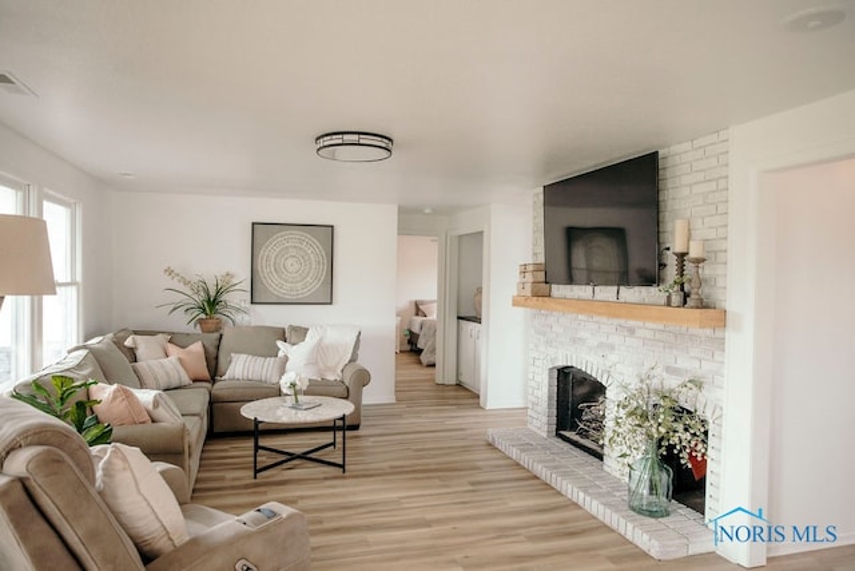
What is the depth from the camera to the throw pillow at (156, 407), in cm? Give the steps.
Edge pixels: (129, 389), (183, 420)
Actual span parallel to the image plane ≈ 36.9 cm
Apparent span = √((183 - 129)² + (420 - 389)²) = 62 px
Focal length ≈ 560 px
Depth = focal length × actual span / apparent span = 560 × 36.9 / 62 = 333.3 cm
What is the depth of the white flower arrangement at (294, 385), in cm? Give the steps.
Edge pixels: (307, 377), (293, 402)
Actual span parallel to the image plane ≈ 21.7 cm
Apparent span = √((307 - 293)² + (402 - 377)²) = 29 px
Depth = focal length × actual span / apparent span = 560 × 21.7 / 29 = 419.0 cm
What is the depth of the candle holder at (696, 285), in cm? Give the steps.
Edge pixels: (696, 258), (694, 308)
Actual span parallel to the image plane ≈ 28.8 cm
Apparent span = √((696 - 694)² + (308 - 258)²) = 50 px
Depth = focal length × actual span / apparent span = 560 × 28.8 / 50 = 322.6 cm
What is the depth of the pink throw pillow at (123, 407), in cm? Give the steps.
Edge pixels: (92, 408), (146, 408)
Actual span parallel to the image plane ≈ 29.9 cm
Apparent span = 146 - 92 = 54 px
Depth = focal length × actual span / apparent span = 560 × 29.9 / 54 = 310.1 cm
